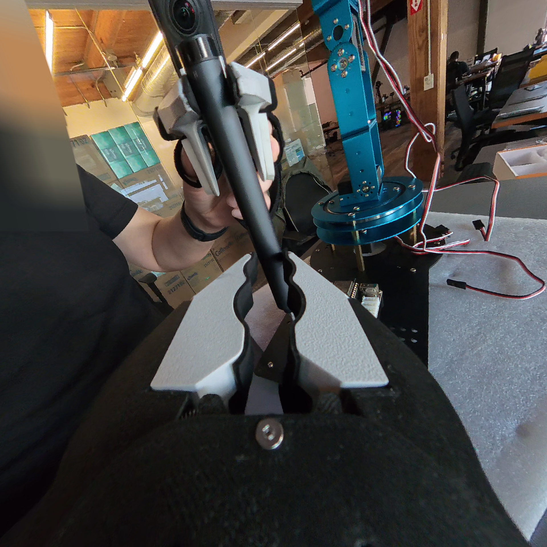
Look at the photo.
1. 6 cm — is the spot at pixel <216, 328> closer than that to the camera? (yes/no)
No.
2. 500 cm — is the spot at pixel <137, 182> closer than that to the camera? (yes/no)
Yes.
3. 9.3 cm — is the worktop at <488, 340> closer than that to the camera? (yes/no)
No.
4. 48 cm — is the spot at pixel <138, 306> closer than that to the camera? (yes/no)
Yes.
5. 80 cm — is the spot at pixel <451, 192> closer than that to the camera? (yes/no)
Yes.
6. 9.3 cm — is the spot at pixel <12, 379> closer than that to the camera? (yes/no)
No.
